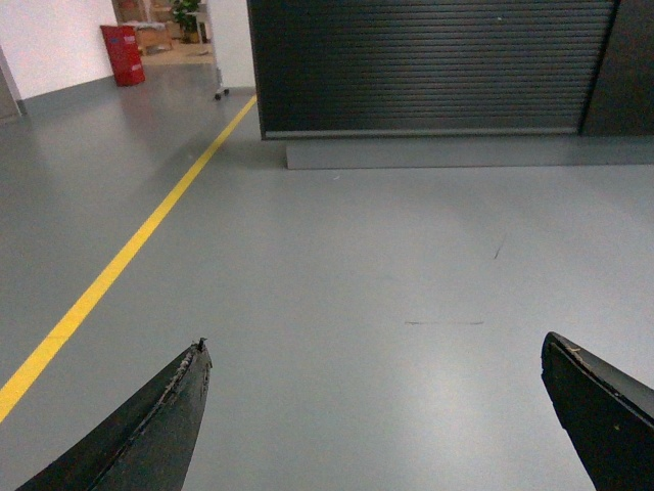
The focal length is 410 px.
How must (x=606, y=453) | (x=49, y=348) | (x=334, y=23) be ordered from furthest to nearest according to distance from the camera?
(x=334, y=23) > (x=49, y=348) > (x=606, y=453)

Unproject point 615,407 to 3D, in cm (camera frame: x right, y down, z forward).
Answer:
(5.2, 2.9, 7.6)

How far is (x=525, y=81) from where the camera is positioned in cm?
160.4

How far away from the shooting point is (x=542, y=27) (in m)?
1.512

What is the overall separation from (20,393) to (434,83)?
63.17 inches

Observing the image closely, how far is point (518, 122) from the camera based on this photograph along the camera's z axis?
1.681 m

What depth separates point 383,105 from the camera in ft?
5.412

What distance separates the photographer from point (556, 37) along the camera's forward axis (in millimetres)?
1529

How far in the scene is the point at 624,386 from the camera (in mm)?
76

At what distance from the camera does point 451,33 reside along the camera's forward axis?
1.522m

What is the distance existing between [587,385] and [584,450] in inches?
0.61

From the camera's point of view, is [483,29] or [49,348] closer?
[49,348]

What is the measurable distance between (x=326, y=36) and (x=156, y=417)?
5.505 ft

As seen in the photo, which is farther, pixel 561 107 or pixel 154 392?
pixel 561 107

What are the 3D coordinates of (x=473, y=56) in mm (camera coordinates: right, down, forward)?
(525, -755, 1561)

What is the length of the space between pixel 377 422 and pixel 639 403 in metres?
0.724

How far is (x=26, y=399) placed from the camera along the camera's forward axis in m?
0.790
